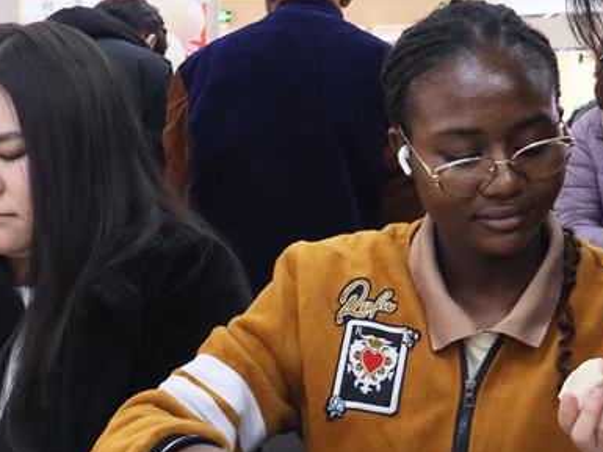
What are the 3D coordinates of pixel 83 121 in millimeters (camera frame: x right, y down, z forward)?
(-327, -158, 1821)

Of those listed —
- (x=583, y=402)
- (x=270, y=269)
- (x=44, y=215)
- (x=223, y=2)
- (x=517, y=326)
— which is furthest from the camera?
(x=223, y=2)

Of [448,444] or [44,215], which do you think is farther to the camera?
[44,215]

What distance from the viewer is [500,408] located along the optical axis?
1.50 m

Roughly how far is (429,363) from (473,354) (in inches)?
2.5

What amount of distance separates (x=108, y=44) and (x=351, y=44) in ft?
2.01

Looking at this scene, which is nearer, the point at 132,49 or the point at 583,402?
the point at 583,402

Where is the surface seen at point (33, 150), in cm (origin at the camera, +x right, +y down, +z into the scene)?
(-39, -11, 179)

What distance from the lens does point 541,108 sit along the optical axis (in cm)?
153

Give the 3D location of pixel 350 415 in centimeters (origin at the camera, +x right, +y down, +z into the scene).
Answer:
(6, 25, 156)

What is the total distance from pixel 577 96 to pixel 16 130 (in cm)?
681

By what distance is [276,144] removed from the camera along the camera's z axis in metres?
2.64

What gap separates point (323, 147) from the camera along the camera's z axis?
2609 mm

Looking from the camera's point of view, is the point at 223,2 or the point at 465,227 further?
the point at 223,2

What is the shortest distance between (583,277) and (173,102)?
1556 mm

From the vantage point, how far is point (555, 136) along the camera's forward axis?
5.02 feet

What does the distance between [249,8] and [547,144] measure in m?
9.90

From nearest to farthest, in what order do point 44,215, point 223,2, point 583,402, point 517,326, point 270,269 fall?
point 583,402
point 517,326
point 44,215
point 270,269
point 223,2

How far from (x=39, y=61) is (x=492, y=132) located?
73cm

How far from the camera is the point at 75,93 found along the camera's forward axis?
72.1 inches

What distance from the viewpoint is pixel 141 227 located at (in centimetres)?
183

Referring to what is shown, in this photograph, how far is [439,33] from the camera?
163cm

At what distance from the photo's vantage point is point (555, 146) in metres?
1.51
